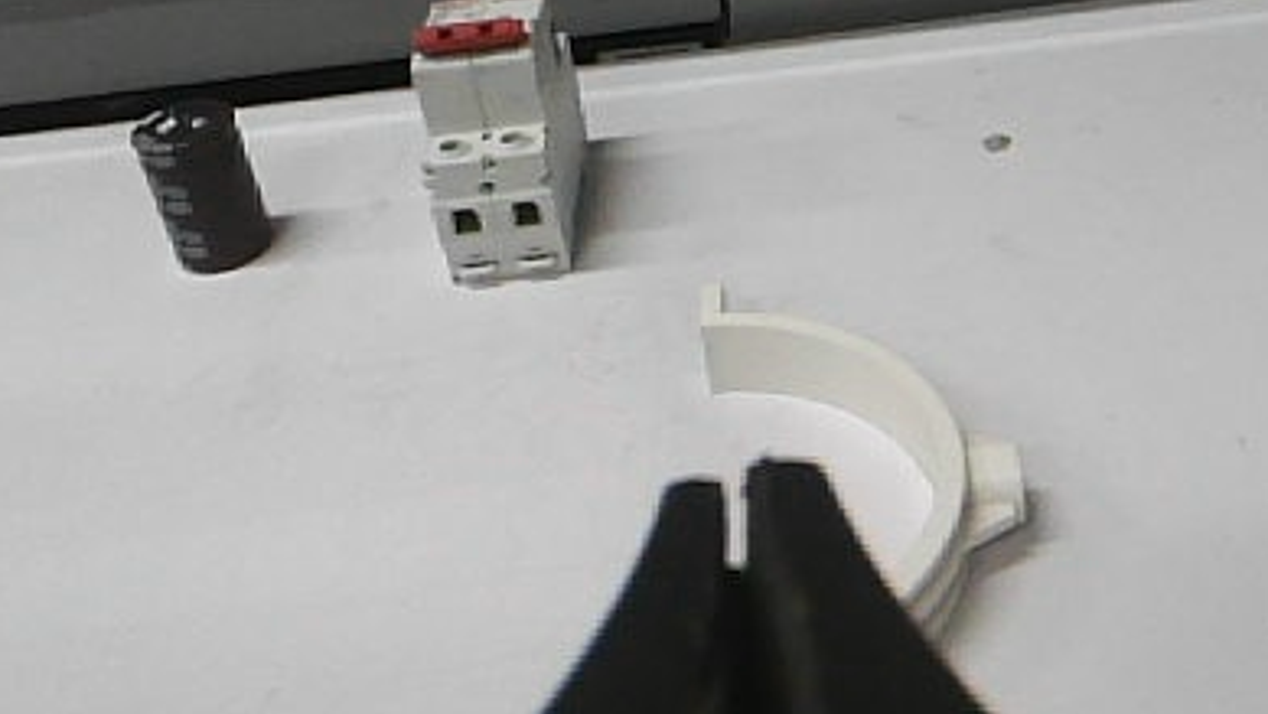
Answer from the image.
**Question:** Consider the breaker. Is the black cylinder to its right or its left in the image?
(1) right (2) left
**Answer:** 2

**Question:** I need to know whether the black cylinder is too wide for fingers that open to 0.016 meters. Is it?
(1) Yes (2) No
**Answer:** 1

